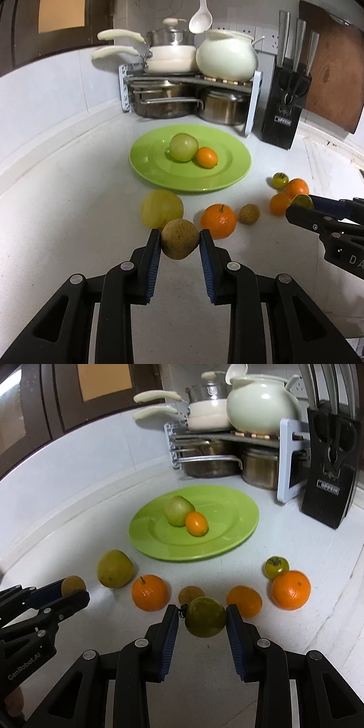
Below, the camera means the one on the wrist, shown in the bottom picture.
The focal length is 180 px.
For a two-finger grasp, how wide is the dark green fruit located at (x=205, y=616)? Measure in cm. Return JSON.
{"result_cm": 2.9}
